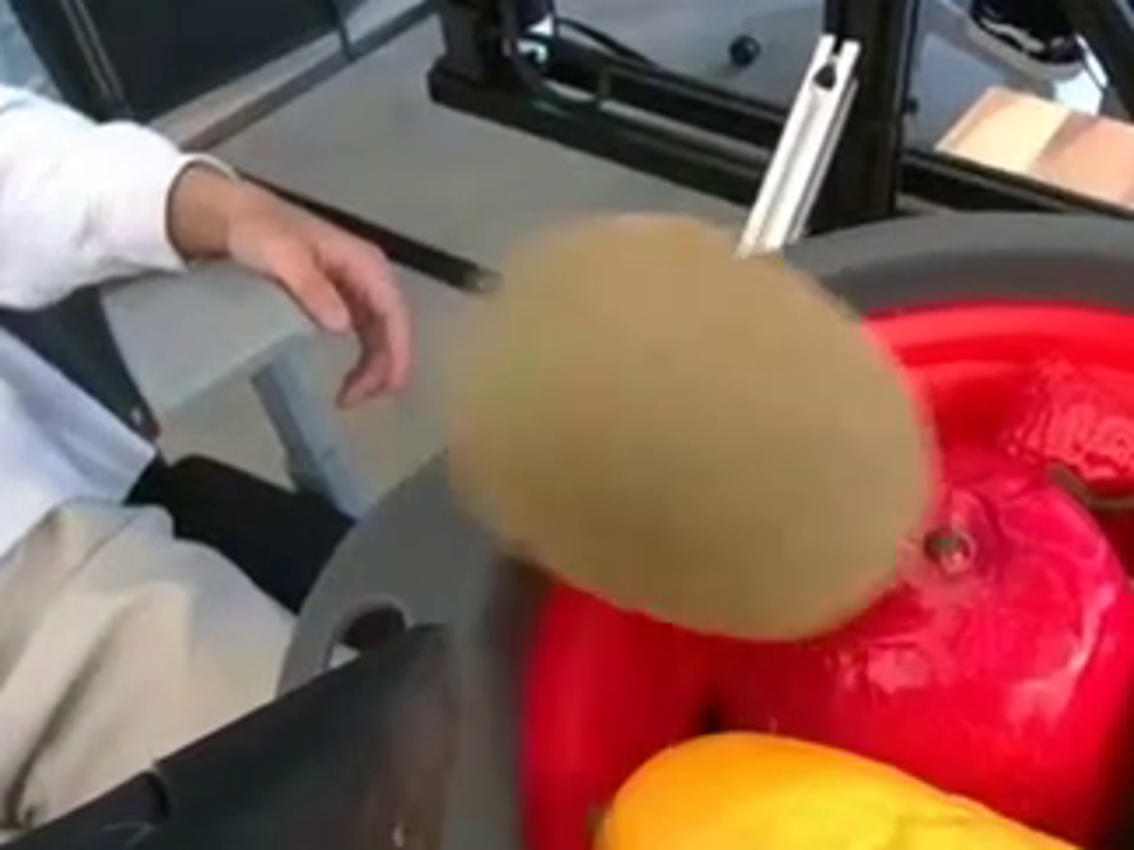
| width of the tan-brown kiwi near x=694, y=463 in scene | 0.067 m |
